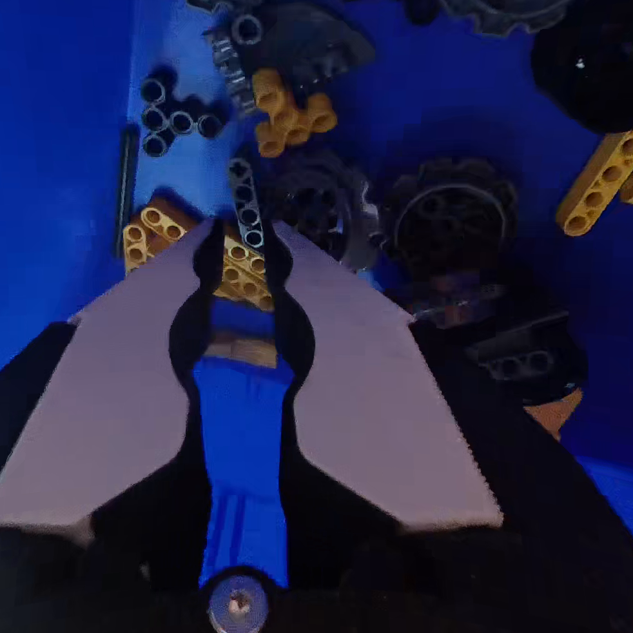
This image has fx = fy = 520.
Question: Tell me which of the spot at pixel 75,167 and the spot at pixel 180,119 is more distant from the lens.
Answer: The spot at pixel 180,119.

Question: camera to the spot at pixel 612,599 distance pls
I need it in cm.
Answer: 6.4 cm.

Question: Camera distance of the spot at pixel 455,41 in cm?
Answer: 13.2 cm.

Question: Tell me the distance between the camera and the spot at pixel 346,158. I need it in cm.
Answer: 15.1 cm.

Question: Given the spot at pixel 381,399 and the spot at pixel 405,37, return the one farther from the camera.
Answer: The spot at pixel 405,37.

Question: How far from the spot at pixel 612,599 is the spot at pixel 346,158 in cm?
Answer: 11.9 cm.

